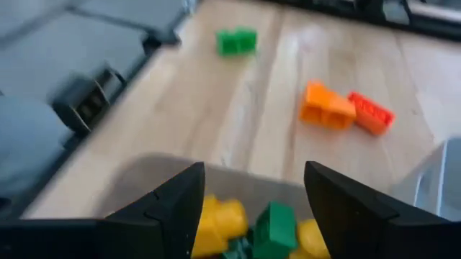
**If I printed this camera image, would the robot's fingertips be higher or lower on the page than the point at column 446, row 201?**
higher

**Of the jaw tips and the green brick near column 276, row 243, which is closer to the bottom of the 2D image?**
the green brick near column 276, row 243

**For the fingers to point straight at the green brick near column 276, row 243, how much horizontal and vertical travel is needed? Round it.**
right 1 inch, then down 3 inches

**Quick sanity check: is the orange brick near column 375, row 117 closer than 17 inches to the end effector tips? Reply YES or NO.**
YES

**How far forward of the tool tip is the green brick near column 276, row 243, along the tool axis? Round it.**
1 inch

